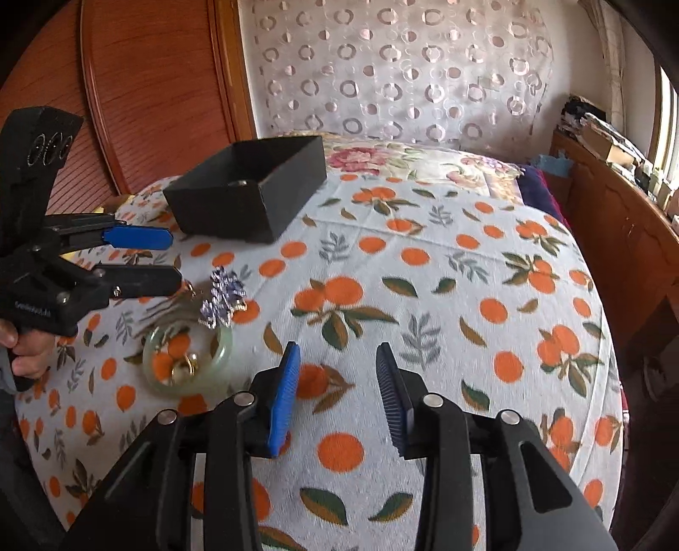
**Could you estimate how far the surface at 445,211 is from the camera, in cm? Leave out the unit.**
23.3

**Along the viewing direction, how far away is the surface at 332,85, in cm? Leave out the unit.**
158.1

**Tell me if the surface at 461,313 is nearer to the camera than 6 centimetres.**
no

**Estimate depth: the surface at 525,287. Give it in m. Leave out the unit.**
0.162

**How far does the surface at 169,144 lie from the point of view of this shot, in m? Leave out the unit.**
0.811

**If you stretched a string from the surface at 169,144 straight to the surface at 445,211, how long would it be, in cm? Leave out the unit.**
113.2

